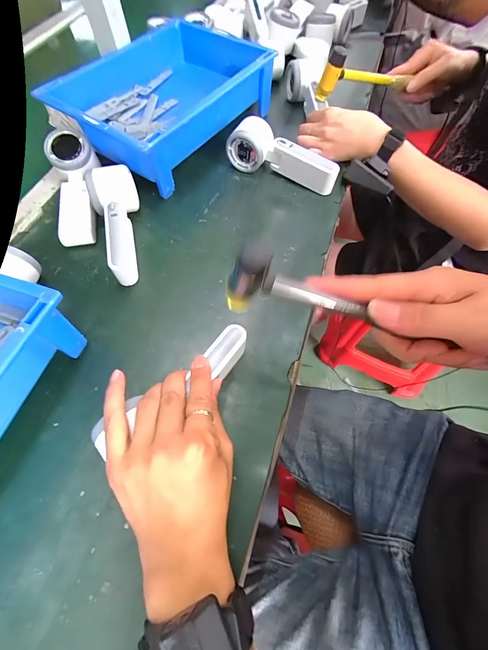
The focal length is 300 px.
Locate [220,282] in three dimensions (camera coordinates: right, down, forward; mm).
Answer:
(-29, -54, 370)

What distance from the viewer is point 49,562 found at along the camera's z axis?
0.25 m

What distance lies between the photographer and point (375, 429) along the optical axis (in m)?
0.43

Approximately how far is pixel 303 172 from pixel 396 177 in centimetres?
13.3

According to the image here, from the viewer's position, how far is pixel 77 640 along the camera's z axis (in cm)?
22.7

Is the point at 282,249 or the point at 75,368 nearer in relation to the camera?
the point at 75,368

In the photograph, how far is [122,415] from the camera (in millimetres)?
224

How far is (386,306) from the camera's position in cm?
20.8

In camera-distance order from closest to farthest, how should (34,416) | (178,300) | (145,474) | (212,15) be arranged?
(145,474) < (34,416) < (178,300) < (212,15)

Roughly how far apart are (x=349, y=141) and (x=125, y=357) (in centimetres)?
43.1

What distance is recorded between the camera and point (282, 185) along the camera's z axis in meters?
0.45

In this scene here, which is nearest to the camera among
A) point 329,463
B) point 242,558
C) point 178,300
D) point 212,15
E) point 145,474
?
point 145,474

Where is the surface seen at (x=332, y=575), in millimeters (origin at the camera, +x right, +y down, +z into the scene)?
(114, 324, 383)

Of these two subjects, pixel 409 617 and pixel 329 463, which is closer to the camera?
pixel 409 617

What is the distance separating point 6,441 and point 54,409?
1.89 inches

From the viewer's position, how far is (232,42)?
50.2 cm

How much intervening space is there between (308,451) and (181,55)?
75.5cm

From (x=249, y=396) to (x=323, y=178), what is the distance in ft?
1.04

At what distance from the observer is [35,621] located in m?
0.23

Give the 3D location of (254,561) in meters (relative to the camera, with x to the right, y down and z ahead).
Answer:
(0.014, 0.312, 0.390)

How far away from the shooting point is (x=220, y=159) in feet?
1.58

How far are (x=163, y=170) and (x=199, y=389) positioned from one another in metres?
0.32

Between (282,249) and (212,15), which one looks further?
(212,15)
